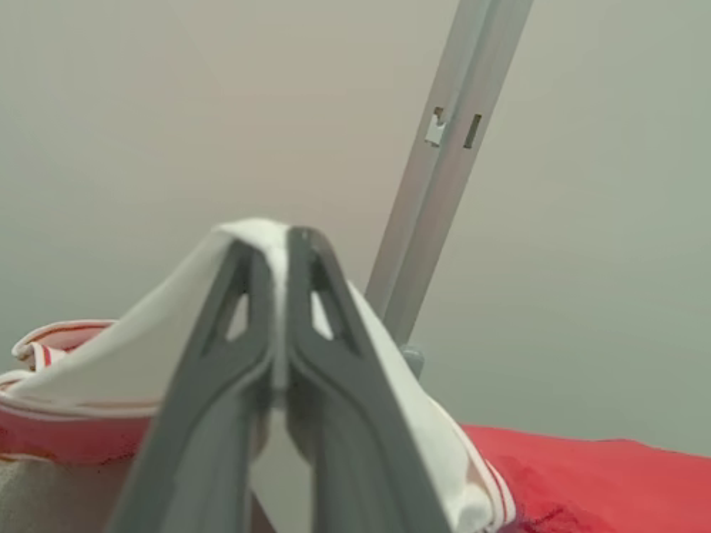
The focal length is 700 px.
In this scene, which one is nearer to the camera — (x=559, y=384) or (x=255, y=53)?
(x=255, y=53)

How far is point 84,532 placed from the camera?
0.253 metres

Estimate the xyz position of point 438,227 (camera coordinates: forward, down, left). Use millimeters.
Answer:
(599, -34, -68)

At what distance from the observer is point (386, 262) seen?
0.604m

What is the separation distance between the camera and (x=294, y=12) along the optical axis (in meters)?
0.497

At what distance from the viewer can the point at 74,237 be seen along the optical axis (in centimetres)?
51.9

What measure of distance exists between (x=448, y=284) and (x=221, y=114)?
25.2 cm

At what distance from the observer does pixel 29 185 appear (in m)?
0.494

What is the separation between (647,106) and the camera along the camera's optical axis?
2.009 feet

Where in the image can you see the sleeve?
(143,352)

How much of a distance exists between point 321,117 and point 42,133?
0.692ft

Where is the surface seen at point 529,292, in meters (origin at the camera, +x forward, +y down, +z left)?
(0.664, 0.023, -0.155)

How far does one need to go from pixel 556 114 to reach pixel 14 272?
1.486 ft

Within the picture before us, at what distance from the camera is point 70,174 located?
0.499 meters

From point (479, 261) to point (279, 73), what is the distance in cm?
24.5

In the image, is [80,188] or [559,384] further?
[559,384]

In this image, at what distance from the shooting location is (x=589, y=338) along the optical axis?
0.709 metres
